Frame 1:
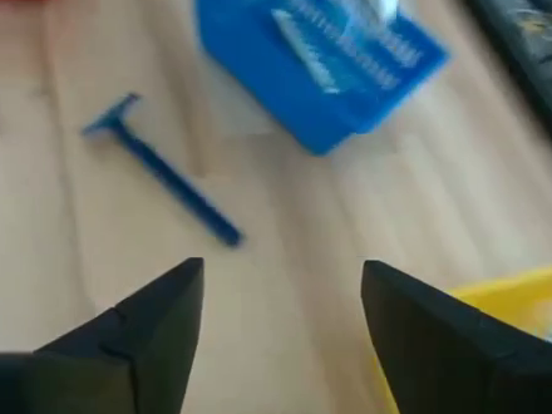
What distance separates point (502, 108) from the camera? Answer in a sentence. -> From where the picture was taken, point (502, 108) is about 14.4 in away.
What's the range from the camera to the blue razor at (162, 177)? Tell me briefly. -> The blue razor at (162, 177) sits 9.4 in from the camera.
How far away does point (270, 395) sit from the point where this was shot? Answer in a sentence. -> The distance between the camera and point (270, 395) comes out to 8.3 in.
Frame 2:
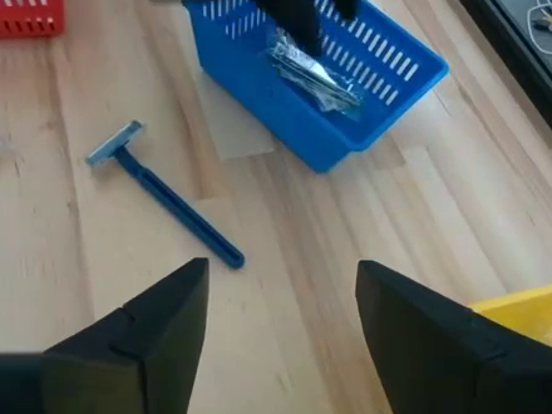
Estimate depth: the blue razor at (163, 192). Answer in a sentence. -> Looking through the camera, the blue razor at (163, 192) is about 9.7 in away.
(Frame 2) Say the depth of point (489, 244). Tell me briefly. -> The range from the camera to point (489, 244) is 11.6 in.
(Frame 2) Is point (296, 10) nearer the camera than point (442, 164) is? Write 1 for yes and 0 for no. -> 1
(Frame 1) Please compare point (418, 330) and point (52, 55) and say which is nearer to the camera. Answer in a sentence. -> Weighing point (418, 330) against point (52, 55) for camera distance, the nearer is point (418, 330).
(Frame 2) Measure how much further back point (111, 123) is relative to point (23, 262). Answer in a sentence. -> Point (111, 123) is more remote from the camera than point (23, 262) by 2.0 in.
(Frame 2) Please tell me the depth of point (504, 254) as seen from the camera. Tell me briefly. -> The z-distance from the camera to point (504, 254) is 11.5 in.
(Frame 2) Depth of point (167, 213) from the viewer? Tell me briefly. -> The distance from the camera to point (167, 213) is 9.7 in.
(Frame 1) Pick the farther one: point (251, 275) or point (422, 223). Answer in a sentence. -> Comparing point (422, 223) and point (251, 275), the more distant object is point (422, 223).
